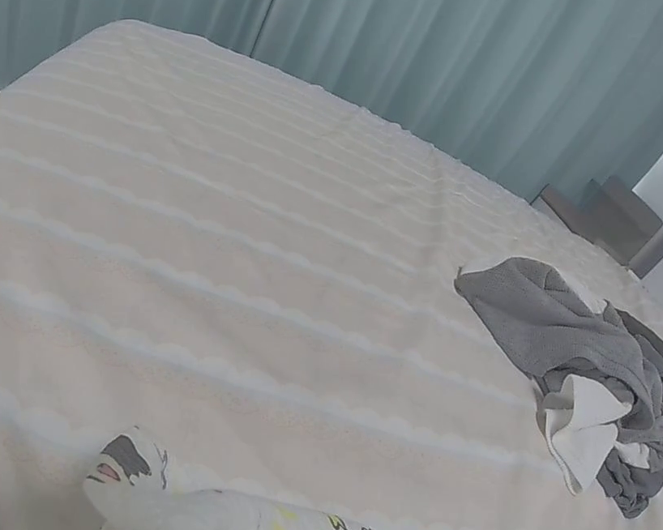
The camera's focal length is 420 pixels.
What is the distance between the camera and the point at (412, 49)?
Options: 57.7 cm | 130.1 cm | 86.6 cm
=> 130.1 cm
What distance is there between the point at (331, 227) and the point at (319, 117)?
Options: 10.7 cm | 5.4 cm | 42.1 cm | 21.2 cm
=> 42.1 cm
Distance of the point at (331, 227) from the lens?
Options: 22.6 cm | 48.9 cm
=> 48.9 cm
What's the camera depth reading for the point at (153, 247)?
Options: 18.4 cm | 31.2 cm | 52.8 cm
=> 31.2 cm
Has the point at (319, 117) got more than 60 cm of space between it and the camera?
Options: No | Yes
=> Yes
